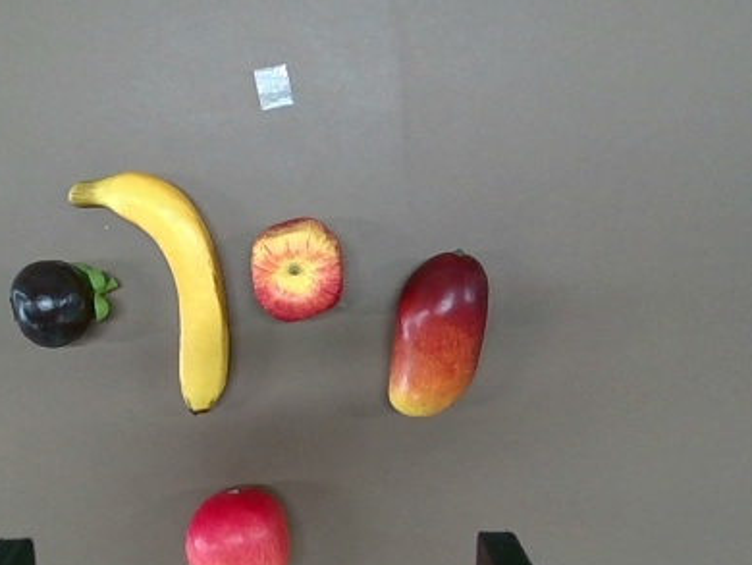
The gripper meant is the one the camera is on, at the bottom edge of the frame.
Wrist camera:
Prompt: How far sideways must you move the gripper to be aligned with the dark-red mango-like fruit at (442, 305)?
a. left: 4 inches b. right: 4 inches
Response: b.

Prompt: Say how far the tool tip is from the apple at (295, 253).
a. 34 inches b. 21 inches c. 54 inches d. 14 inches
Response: d.

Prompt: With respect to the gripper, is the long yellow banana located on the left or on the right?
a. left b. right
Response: a.

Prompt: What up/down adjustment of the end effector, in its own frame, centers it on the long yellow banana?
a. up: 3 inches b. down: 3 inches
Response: a.

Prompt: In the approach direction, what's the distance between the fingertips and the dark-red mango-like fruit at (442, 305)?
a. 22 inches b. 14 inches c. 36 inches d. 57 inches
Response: b.

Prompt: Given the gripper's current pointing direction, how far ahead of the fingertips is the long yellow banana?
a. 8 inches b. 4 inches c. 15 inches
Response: c.

